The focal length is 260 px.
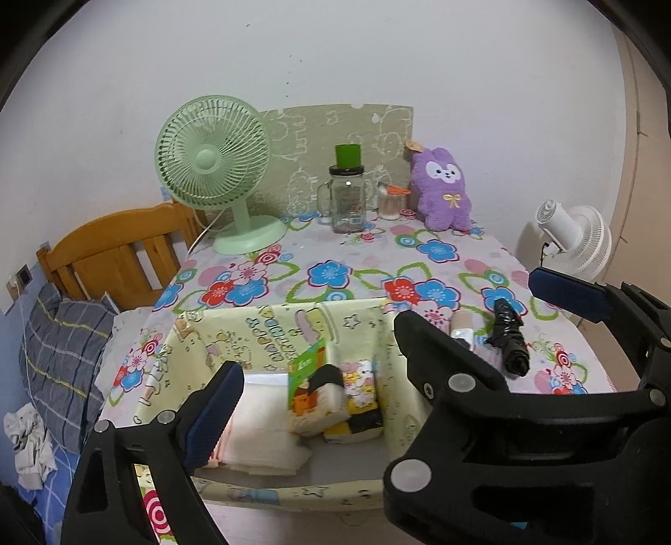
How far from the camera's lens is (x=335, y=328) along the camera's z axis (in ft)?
0.732

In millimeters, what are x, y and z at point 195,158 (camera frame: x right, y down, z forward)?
(-231, -218, 331)

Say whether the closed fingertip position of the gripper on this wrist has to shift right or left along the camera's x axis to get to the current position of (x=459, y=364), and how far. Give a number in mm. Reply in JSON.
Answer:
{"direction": "right", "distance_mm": 33}

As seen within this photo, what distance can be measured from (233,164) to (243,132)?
0.057 meters

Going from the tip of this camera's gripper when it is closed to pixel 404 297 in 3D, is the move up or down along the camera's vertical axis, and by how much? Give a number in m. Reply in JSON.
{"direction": "up", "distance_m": 0.029}

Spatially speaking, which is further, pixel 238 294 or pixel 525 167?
pixel 525 167

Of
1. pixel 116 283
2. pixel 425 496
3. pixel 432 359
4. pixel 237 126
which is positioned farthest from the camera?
pixel 116 283

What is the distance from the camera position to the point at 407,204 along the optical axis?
25.67 inches

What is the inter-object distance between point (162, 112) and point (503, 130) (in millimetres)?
929

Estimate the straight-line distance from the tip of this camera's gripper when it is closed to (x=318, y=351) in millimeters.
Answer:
85

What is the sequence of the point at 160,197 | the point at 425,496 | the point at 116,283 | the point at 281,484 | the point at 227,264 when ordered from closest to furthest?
1. the point at 425,496
2. the point at 281,484
3. the point at 227,264
4. the point at 160,197
5. the point at 116,283

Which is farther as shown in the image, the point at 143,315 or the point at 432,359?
the point at 143,315

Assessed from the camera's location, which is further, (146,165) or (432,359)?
(146,165)

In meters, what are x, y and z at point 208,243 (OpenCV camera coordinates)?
(-0.313, -0.120, 0.561)

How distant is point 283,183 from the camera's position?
1.967 ft

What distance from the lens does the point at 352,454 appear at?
19.2 cm

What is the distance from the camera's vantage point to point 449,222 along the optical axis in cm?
52.7

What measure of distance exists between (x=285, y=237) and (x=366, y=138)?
315 mm

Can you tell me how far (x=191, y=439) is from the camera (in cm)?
6.3

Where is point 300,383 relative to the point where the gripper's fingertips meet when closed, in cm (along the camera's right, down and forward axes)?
(-3.1, 4.1, 7.4)

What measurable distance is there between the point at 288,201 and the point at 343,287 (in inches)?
13.99

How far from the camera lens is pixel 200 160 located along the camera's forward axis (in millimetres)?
334

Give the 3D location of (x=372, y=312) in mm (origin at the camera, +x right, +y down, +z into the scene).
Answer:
(29, 17, 217)

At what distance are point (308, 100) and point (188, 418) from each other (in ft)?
2.090

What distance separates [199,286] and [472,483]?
18.80 inches

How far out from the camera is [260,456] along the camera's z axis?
0.565 ft

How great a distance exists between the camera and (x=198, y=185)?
36.7 cm
